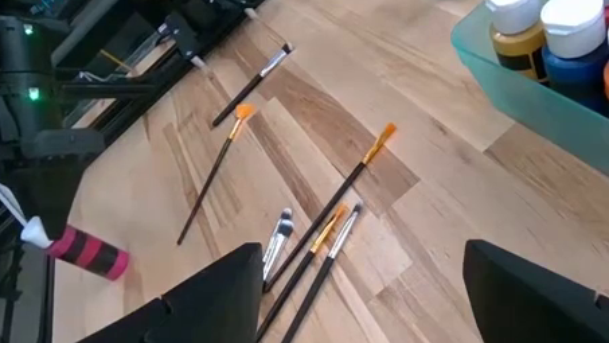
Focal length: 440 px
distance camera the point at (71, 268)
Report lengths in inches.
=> Somewhere near 21.5 inches.
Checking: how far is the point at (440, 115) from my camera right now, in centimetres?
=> The depth is 34.4 centimetres.
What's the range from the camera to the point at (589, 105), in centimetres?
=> Around 22.4 centimetres.
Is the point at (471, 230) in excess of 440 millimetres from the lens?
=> no
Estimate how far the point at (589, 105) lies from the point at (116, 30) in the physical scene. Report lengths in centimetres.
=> Looks like 99.0 centimetres.
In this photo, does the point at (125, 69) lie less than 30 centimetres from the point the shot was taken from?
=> no
